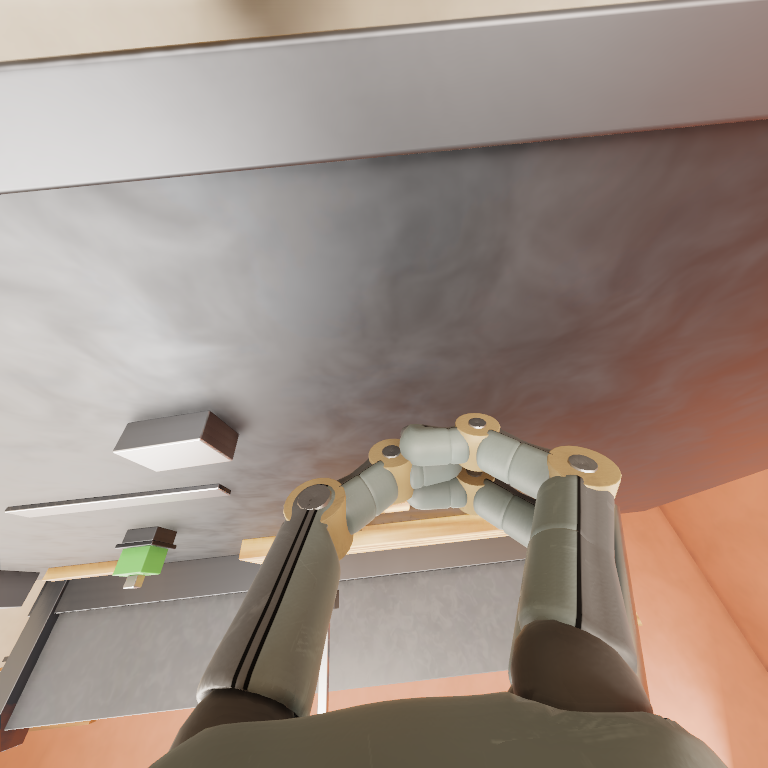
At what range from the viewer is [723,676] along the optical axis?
6.978 feet

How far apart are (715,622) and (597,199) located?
402.8 cm

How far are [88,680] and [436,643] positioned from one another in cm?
94.6

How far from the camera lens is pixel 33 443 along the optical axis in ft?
0.880

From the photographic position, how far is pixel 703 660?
2.184 meters

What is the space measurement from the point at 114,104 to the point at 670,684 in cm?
388.2

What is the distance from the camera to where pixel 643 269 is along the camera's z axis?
6.87 inches

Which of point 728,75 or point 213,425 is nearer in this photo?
point 728,75

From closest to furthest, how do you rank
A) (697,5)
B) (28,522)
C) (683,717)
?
(697,5)
(28,522)
(683,717)

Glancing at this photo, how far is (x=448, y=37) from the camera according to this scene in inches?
3.20

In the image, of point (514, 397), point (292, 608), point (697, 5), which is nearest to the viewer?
point (292, 608)

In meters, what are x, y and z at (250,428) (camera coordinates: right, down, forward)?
(-0.137, 0.046, 0.283)

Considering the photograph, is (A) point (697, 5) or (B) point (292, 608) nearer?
(B) point (292, 608)

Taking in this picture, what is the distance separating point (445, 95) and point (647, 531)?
401.2 centimetres

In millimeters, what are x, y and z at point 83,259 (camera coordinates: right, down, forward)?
(-152, -63, 139)

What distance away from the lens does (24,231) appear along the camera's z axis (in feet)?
0.418

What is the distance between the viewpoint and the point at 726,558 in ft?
7.596

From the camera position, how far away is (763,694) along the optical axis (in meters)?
2.062

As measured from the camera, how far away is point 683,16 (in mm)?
82

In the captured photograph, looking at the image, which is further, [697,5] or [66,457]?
[66,457]

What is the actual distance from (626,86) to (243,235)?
0.160m

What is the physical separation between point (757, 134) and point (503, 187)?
113 mm

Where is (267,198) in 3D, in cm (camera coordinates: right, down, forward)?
(-5.3, -8.5, 12.6)
